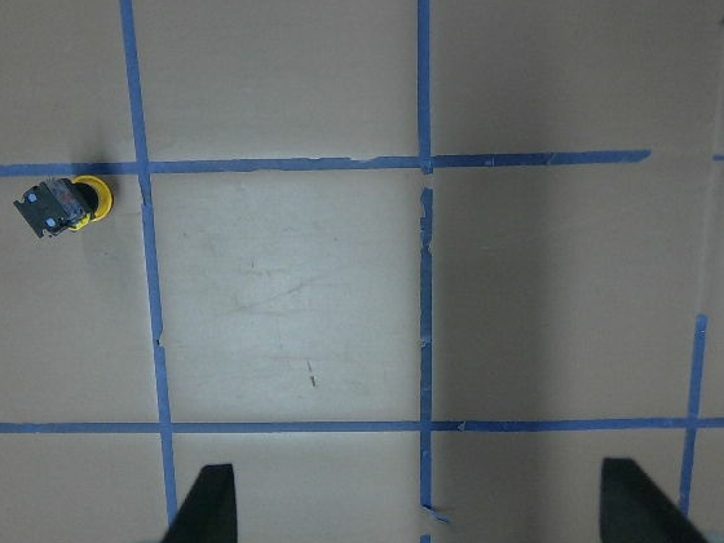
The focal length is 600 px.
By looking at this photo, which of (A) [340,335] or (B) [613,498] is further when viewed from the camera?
(A) [340,335]

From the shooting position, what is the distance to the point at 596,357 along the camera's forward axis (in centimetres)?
53.4

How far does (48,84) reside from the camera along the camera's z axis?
496 mm

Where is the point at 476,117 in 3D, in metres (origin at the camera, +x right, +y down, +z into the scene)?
(0.094, -0.128, 0.492)

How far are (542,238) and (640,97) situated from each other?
0.453 feet

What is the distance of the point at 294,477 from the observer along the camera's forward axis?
22.31 inches

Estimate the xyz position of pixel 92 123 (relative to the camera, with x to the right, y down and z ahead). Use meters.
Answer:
(-0.226, -0.124, 0.503)

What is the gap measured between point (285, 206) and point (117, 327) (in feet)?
0.619

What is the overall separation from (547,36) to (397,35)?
0.396 ft

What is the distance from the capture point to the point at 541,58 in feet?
1.578

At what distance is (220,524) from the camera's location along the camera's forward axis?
0.133m

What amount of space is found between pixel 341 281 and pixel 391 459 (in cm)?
17.5

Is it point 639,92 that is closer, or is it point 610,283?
point 639,92

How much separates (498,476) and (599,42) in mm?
390

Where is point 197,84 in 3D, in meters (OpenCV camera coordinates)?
(-0.136, -0.154, 0.493)

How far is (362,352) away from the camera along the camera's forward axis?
0.538 metres

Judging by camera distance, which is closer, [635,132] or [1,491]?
[635,132]

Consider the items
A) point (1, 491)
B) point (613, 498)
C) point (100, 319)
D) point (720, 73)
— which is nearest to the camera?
point (613, 498)

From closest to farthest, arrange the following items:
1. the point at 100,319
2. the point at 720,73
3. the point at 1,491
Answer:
the point at 720,73
the point at 100,319
the point at 1,491

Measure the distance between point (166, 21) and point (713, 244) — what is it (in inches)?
19.43

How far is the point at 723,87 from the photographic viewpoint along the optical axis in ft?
1.579

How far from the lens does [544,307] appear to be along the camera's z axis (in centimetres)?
52.5

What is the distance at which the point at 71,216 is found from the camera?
1.484 feet
